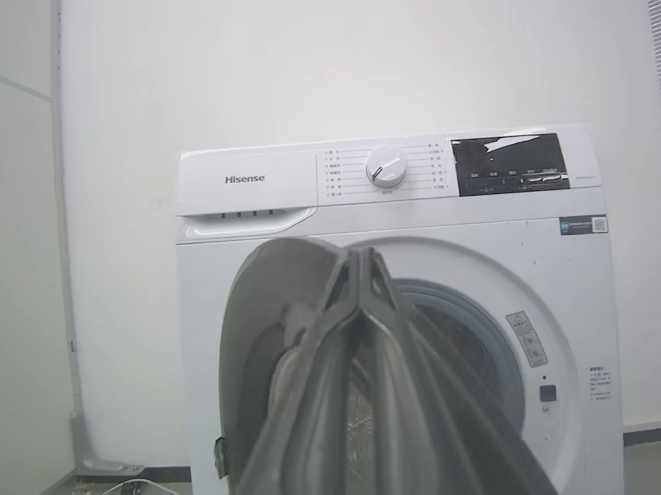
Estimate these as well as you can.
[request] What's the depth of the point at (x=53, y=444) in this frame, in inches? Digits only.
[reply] 42.1
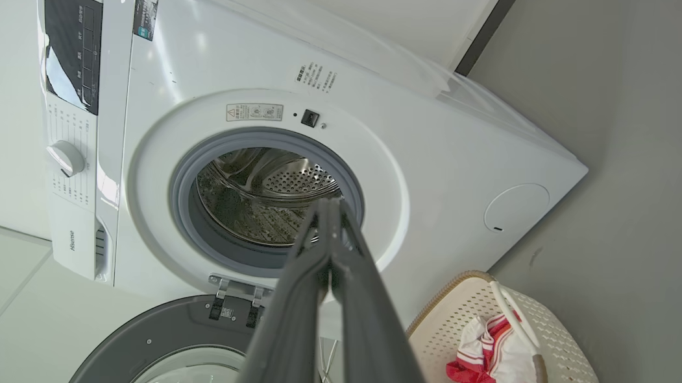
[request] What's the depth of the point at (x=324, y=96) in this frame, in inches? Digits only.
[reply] 16.7
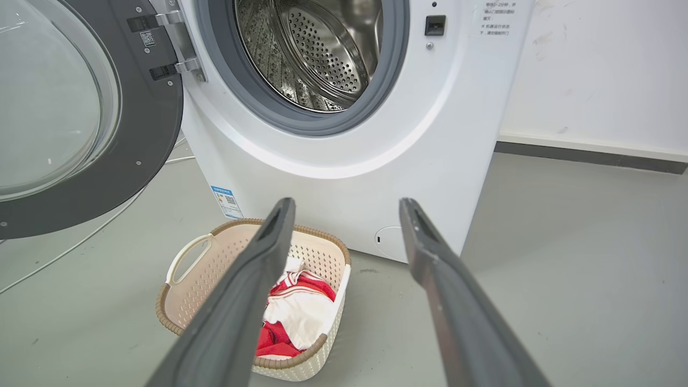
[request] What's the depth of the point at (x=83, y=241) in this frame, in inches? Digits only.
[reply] 31.0
